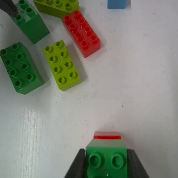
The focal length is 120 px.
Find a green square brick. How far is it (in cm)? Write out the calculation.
Position in the image: (30, 20)
Edges: (19, 28), (38, 13)
Size in the image = sqrt((38 - 19)^2 + (28 - 13)^2) = 24 px
True size: about 3.2 cm
Distance from the camera = focal length * true size / size in the image = 120 * 3.2 / 24 = 16.0 cm
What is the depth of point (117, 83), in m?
0.19
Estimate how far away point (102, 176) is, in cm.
8.3
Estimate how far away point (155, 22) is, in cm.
22.0
